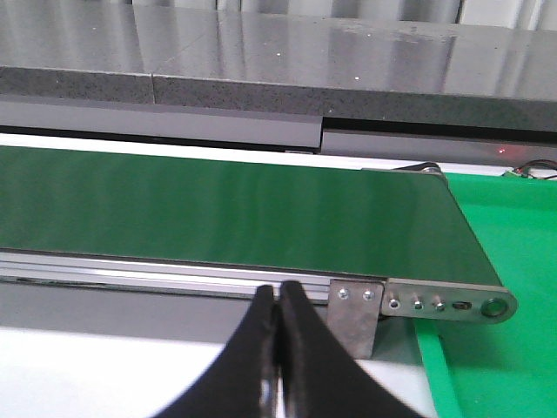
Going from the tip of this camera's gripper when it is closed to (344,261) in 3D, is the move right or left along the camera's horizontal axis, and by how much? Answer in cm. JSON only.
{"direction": "right", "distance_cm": 4.2}

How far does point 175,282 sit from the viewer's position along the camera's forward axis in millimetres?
279

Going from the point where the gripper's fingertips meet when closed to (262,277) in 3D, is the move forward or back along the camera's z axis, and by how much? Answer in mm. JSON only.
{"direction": "forward", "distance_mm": 157}

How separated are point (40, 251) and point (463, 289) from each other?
267mm

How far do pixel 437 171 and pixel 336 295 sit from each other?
7.57 inches

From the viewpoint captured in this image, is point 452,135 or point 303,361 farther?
point 452,135

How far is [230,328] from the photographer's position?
31.4 cm

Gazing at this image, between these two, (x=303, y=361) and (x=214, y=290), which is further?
(x=214, y=290)

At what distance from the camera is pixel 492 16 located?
3.413 ft

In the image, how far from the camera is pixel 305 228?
311 mm

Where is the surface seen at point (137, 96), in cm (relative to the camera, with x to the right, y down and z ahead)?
(-17.6, -13.1, 54.9)

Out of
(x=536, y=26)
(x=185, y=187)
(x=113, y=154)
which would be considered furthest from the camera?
(x=536, y=26)

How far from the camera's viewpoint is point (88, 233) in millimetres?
295

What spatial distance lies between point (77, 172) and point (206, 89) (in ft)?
0.730

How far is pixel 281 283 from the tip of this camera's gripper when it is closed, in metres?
0.160

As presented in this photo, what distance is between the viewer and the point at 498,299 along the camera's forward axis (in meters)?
0.265

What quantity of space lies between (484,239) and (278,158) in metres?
0.264

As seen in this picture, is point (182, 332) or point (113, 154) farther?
point (113, 154)

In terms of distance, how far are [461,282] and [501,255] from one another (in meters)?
0.171

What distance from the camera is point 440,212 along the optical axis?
33.8 centimetres

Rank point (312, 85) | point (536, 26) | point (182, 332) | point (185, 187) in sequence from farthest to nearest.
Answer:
point (536, 26)
point (312, 85)
point (185, 187)
point (182, 332)

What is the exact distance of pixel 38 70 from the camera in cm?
53.8

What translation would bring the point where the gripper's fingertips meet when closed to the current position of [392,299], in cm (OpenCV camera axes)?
(7.1, 3.1, 15.4)

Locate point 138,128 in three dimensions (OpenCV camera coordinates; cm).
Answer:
(-18.6, -9.6, 58.6)

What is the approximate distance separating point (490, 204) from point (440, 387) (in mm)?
285

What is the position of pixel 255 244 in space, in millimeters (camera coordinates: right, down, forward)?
(-14, 31, 293)

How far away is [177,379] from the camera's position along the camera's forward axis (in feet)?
0.926
